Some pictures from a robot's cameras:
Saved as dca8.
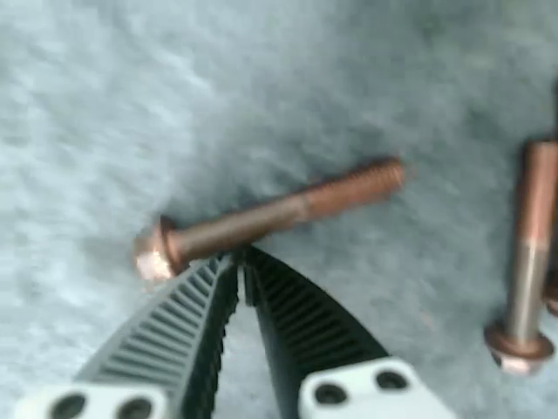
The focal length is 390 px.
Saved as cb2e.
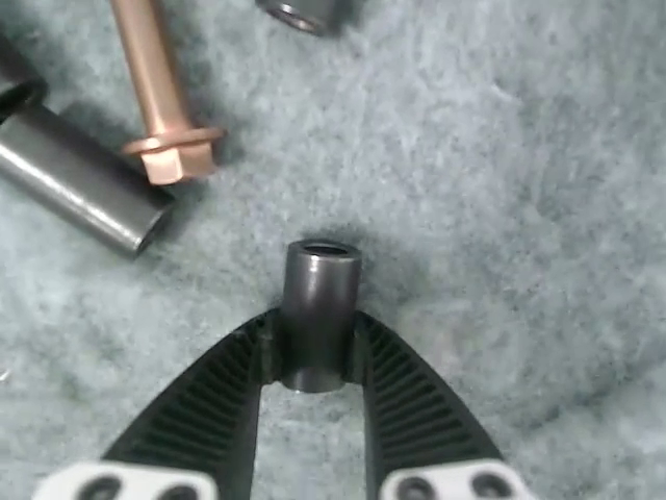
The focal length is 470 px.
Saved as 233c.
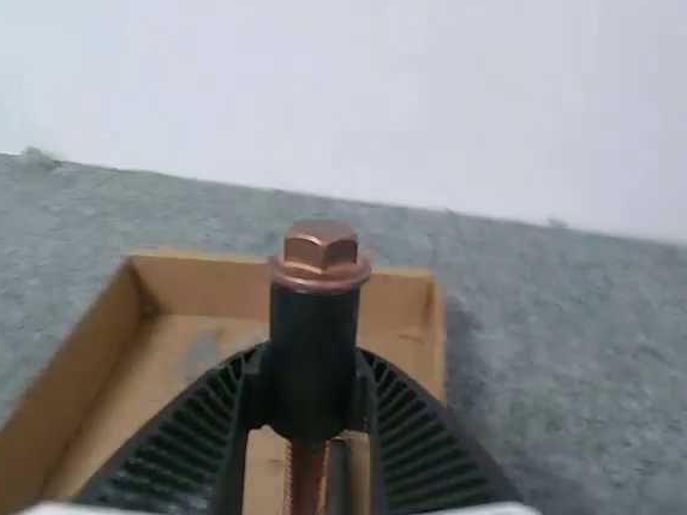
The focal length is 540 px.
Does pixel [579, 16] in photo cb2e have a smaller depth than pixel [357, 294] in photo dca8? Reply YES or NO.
YES
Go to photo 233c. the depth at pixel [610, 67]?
around 270 mm
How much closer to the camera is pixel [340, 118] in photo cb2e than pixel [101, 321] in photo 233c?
143 mm
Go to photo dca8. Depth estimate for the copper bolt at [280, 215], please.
around 115 mm
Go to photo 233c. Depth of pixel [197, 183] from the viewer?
around 400 mm
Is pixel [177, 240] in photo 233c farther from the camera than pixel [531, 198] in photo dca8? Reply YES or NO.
YES
